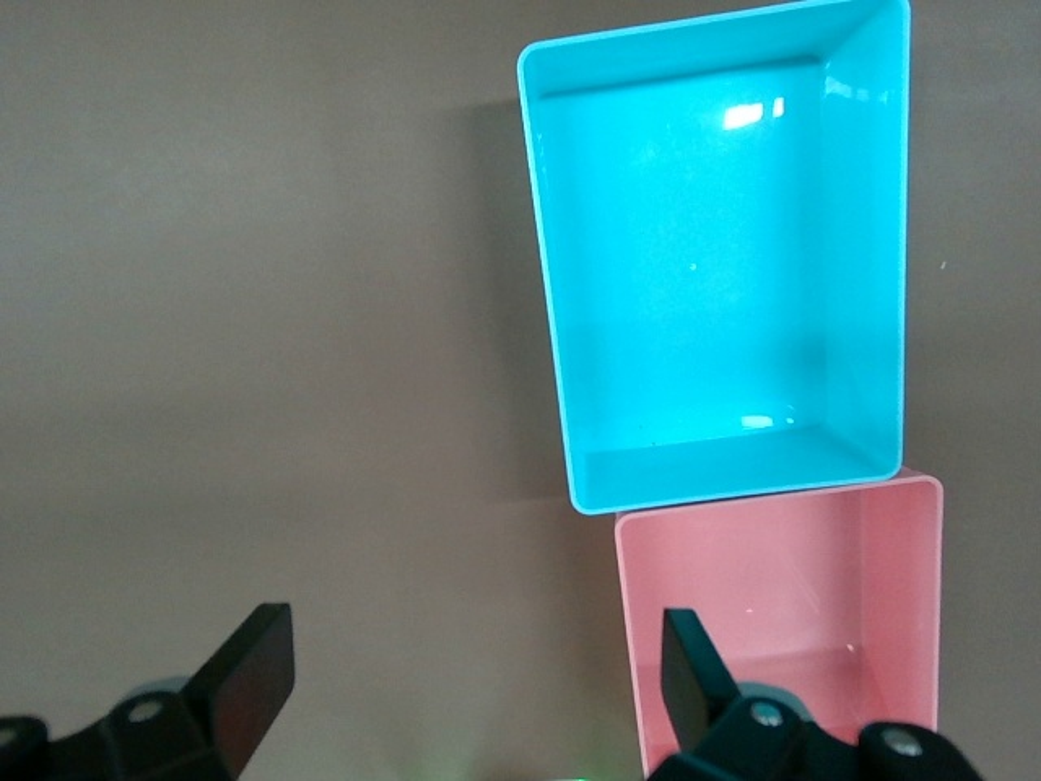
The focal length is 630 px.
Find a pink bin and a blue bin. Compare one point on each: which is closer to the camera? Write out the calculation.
Pink bin: at (918, 620), depth ≈ 50.8 cm
Blue bin: at (869, 243), depth ≈ 44.8 cm
Compare the depths: 44.8 < 50.8
Closer to the camera: blue bin
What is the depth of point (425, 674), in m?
0.623
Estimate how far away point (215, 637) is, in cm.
61.8
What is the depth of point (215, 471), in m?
0.574
